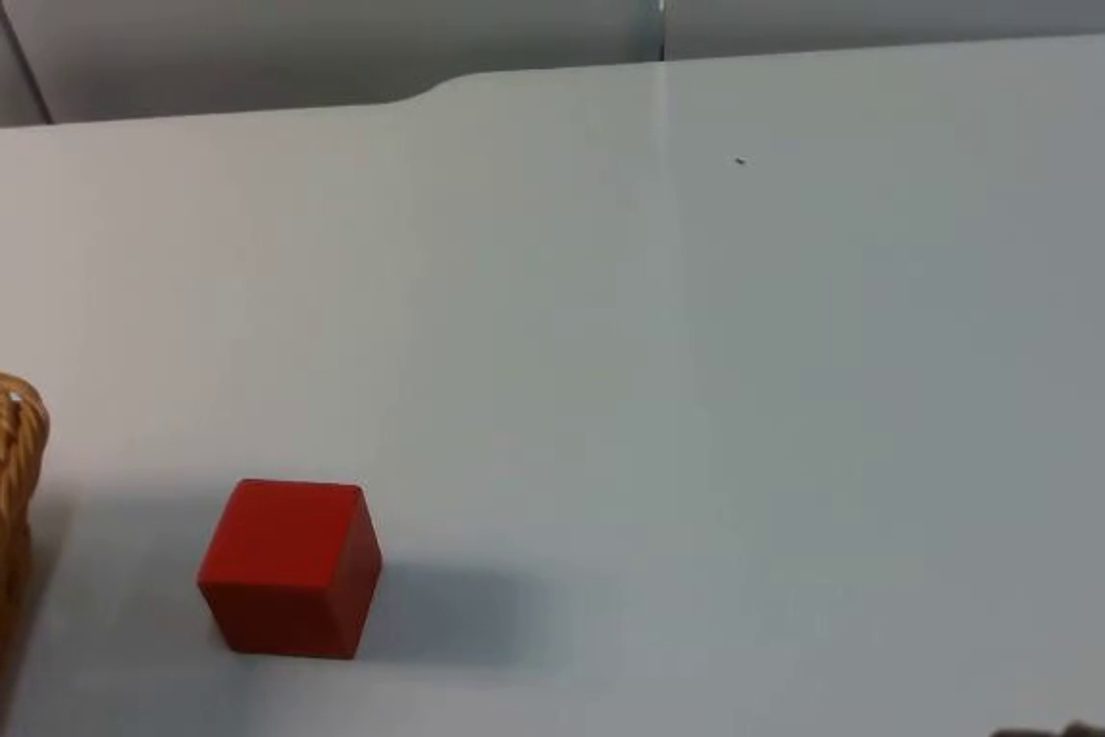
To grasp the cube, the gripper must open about 7.1 cm.
